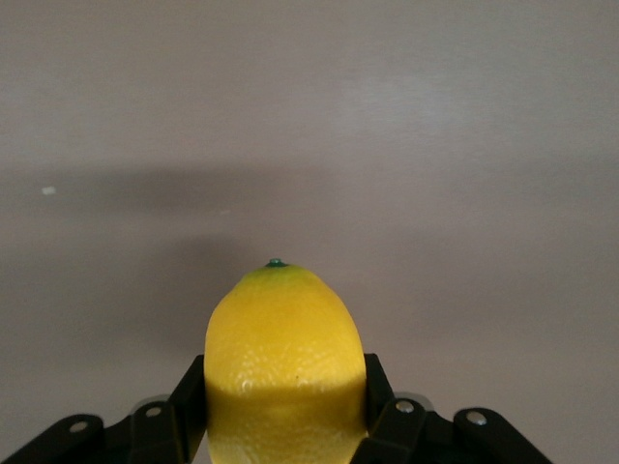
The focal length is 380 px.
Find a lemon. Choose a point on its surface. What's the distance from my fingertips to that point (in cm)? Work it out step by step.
Where the fingertips would meet: at (287, 369), depth ≈ 16.4 cm
Lemon: at (284, 366), depth ≈ 12.3 cm
Forward = object depth - fingertip depth = 12.3 - 16.4 = -4.1 cm
Right of the fingertips ≈ 0.2 cm
Down from the fingertips ≈ -1.6 cm
Straight-line distance = √(forward² + right² + down²) = √((-4.1)² + 0.2² + (-1.6)²) = 4.4 cm
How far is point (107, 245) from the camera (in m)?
0.263
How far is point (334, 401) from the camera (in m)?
0.124
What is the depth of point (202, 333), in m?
0.281
